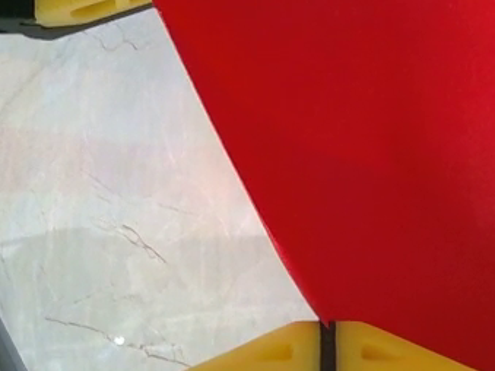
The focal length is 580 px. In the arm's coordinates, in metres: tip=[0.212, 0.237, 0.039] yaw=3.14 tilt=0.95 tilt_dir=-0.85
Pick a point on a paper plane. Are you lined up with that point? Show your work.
Paper plane: pixel (444, 76)
Going straight down, the gripper lands at: (422, 334)
Gap right in the picture: about 0.011 m
Gap up in the picture: about 0.049 m
Picture right, in the arm's axes = (cos(yaw), sin(yaw)) = (cos(3.14), sin(3.14)) = (-1.000, 0.002)
Picture up, in the arm's axes = (-sin(yaw), cos(yaw)) = (-0.002, -1.000)
Move = gap right * picture right + gap up * picture up = 0.011 * (-1.000, 0.002) + 0.049 * (-0.002, -1.000) = (-0.011, -0.049) m
New position = tip + move = (0.212, 0.237) + (-0.011, -0.049) = (0.201, 0.188) m
Length of the move = sqrt((-0.011)^2 + (-0.049)^2) = 0.050 m
Lined up (within 0.02 m)? 0.050 >= 0.02, so no
